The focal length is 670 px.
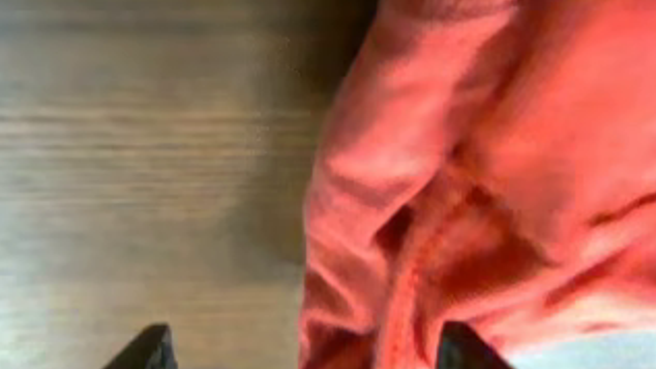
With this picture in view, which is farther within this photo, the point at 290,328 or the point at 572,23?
the point at 290,328

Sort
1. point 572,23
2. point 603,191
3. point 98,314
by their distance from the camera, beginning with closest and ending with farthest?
point 572,23, point 603,191, point 98,314

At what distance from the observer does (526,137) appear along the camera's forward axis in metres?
0.096

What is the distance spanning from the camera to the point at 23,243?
12.7 cm

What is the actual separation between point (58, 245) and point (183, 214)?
2.5 cm

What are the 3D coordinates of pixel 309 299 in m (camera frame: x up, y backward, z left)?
(-0.022, -0.132, 0.004)

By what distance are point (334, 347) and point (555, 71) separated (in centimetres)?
7.1

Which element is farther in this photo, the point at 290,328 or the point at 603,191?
the point at 290,328

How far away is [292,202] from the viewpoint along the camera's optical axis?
0.426 ft

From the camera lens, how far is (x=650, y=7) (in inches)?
3.26

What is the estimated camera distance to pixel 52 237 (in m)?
0.127

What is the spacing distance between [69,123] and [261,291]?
57mm

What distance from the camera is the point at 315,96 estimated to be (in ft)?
0.372

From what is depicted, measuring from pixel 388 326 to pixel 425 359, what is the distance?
1.2 centimetres

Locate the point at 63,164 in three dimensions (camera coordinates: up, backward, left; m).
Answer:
(0.003, -0.116, 0.046)

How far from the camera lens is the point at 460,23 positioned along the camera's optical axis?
0.273 feet

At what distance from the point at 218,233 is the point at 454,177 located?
0.051 metres

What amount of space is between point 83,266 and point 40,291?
0.012m

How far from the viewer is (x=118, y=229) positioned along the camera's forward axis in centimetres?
12.8

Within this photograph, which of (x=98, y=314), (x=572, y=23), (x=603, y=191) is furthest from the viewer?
(x=98, y=314)

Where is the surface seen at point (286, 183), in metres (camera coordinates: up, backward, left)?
(0.000, -0.126, 0.008)

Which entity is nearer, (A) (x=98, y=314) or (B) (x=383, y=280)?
(B) (x=383, y=280)

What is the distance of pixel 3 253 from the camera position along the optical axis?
129mm
